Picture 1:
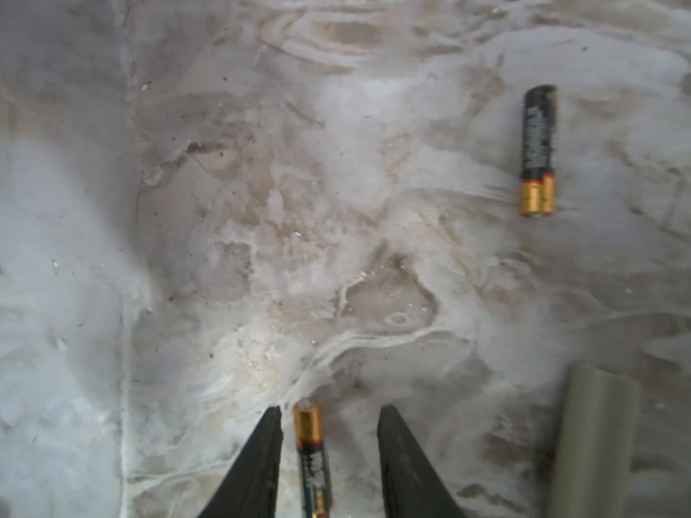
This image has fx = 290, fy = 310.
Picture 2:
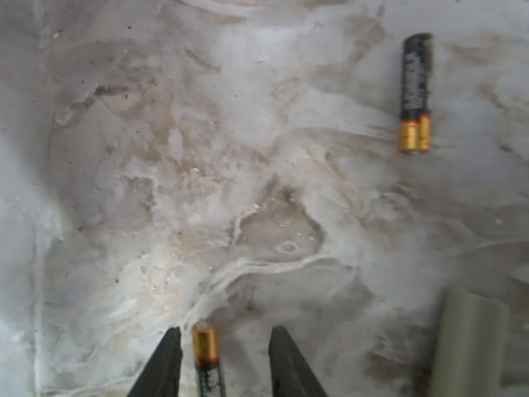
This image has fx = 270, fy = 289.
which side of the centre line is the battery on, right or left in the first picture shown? right
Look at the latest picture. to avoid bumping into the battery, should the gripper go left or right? left
